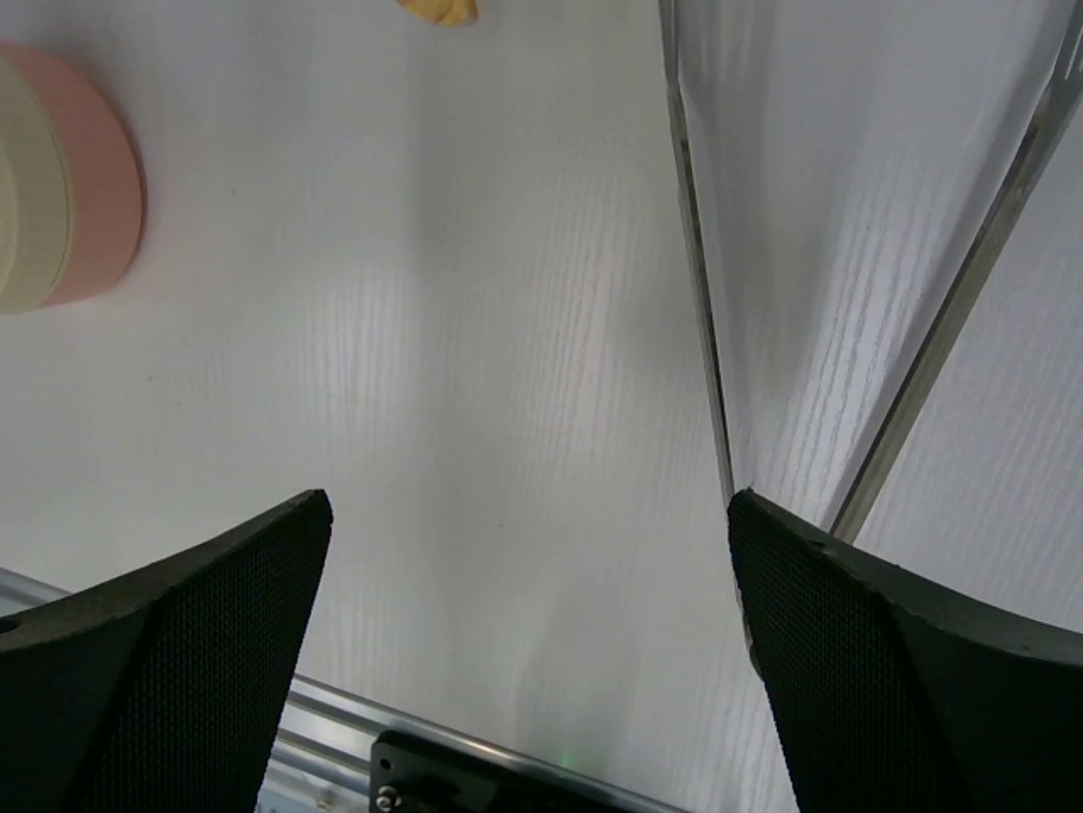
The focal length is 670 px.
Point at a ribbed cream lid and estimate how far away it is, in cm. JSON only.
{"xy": [36, 190], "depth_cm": 25.6}
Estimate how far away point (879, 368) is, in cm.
23.2
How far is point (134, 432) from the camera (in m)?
0.354
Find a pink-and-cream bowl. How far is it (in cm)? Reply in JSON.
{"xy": [70, 170], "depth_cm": 26.6}
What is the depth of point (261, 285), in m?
0.302
